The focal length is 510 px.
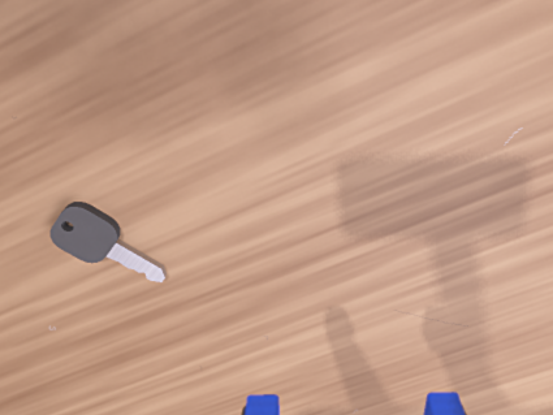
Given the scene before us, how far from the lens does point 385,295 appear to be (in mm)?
188

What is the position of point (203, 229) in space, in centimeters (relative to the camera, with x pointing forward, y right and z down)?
(17.8, -2.5, 0.8)

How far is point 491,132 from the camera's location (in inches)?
6.11

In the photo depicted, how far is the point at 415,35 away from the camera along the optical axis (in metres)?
0.143

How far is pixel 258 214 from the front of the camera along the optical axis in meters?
0.174

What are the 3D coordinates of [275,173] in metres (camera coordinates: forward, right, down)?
(0.166, 0.000, -0.011)

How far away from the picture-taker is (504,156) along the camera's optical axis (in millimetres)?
159

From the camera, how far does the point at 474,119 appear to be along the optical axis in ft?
0.504

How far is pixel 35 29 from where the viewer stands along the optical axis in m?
0.149

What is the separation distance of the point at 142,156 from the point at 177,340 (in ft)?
0.256

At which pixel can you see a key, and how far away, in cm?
[99,240], 17.7 cm

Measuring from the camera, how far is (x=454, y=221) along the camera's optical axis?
0.171 m

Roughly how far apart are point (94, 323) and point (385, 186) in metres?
0.123
